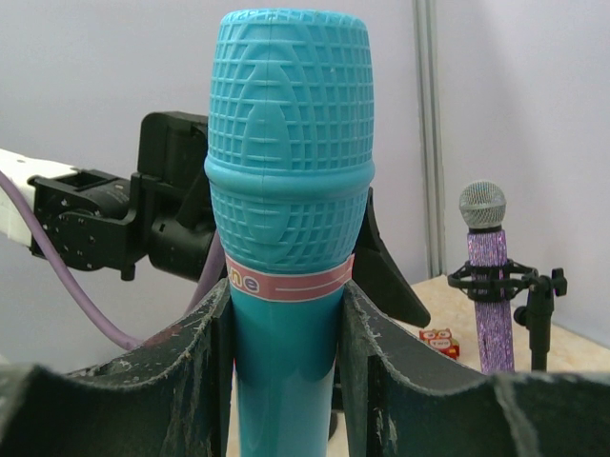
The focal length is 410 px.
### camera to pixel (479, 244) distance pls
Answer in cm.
46.5cm

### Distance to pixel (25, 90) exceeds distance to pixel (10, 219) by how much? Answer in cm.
30.6cm

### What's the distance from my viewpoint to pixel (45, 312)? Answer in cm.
67.3cm

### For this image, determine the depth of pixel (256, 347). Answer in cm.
11.9cm

